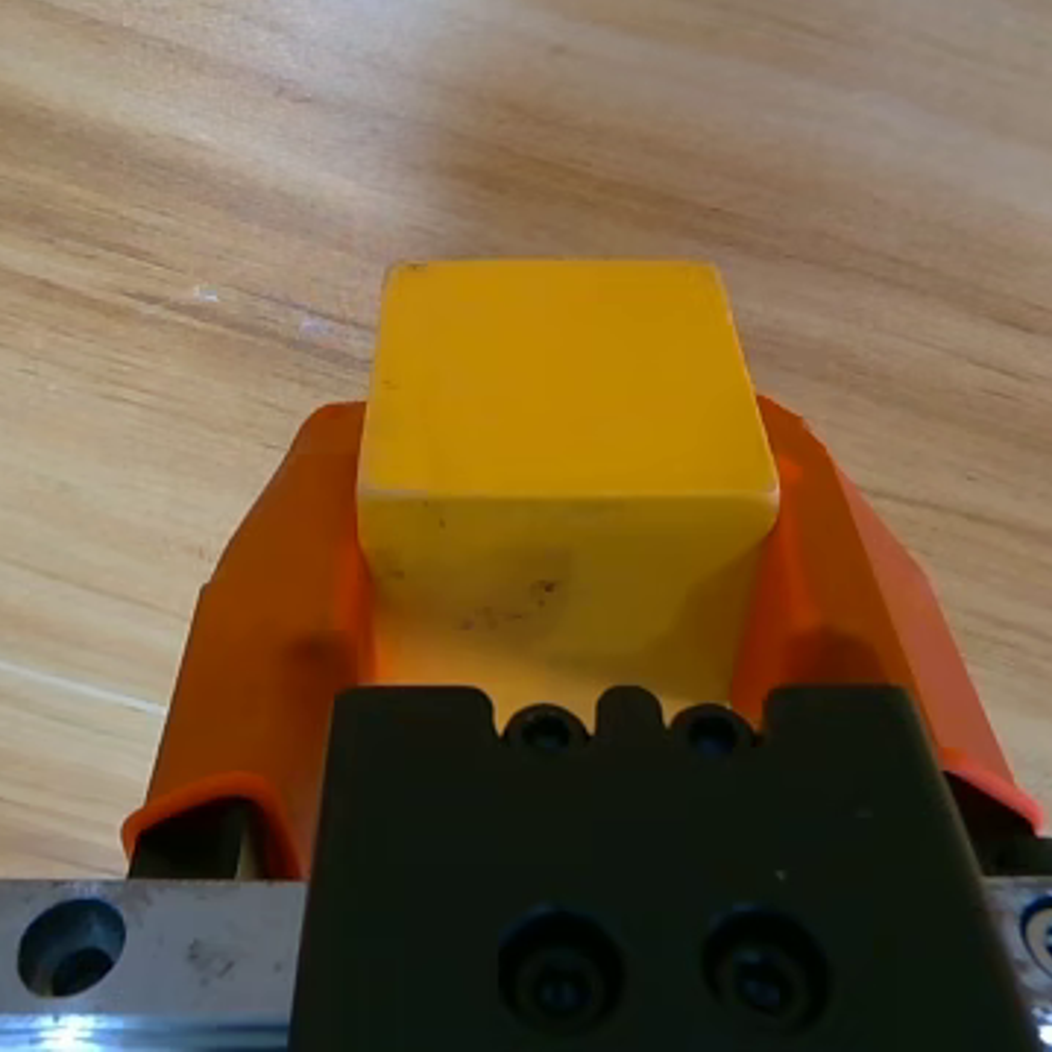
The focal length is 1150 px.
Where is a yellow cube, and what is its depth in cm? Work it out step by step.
Pixel: (567, 496)
Endpoints: (358, 489), (775, 489)
Size in the image = 775 - 358 = 417 px
True size ≈ 4.1 cm
Depth = focal length · true size / size in the image = 1150 · 4.1 / 417 = 11.3 cm
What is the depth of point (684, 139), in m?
0.168
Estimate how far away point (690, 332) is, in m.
0.130
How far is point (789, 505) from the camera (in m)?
0.119
